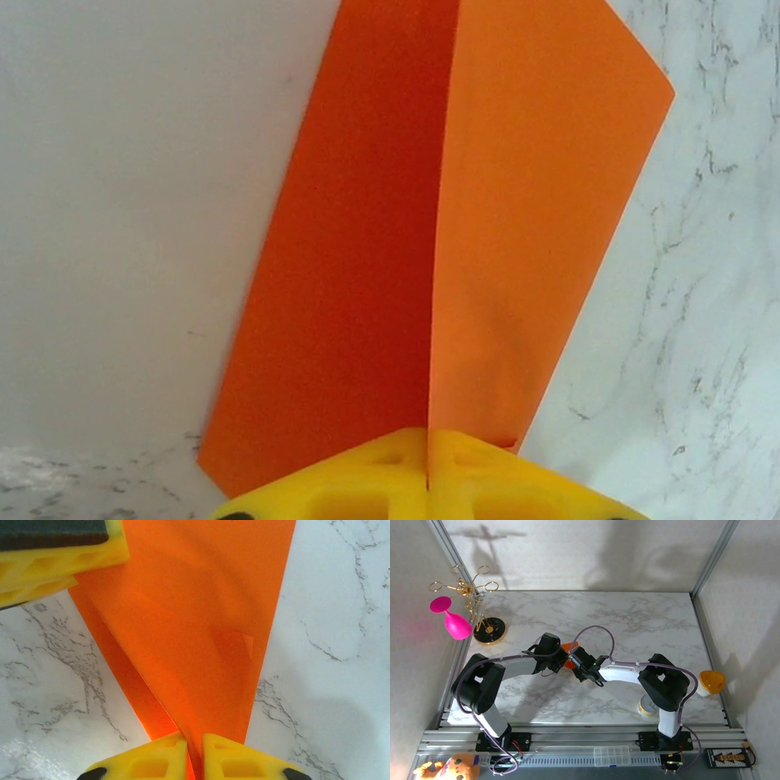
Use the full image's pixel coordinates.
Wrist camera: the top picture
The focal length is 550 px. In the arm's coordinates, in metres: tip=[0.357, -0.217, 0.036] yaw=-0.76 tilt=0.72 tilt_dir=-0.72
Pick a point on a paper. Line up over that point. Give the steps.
Paper: at (383, 235)
Spot straight below the gripper: (370, 408)
Gap right in the picture ≈ 0.007 m
Gap up in the picture ≈ 0.034 m
Picture right, in the arm's axes = (cos(yaw), sin(yaw)) = (cos(-0.76), sin(-0.76)) = (0.725, -0.689)
Picture up, in the arm's axes = (-sin(yaw), cos(yaw)) = (0.689, 0.725)
Move = gap right × picture right + gap up × picture up = 0.007 × (0.725, -0.689) + 0.034 × (0.689, 0.725) = (0.029, 0.020) m
Target = tip + move = (0.357, -0.217) + (0.029, 0.020) = (0.386, -0.197) m
Distance to move = √(0.029² + 0.020²) = 0.035 m
Lined up already (within 0.02 m)? 0.035 ≥ 0.02, so no
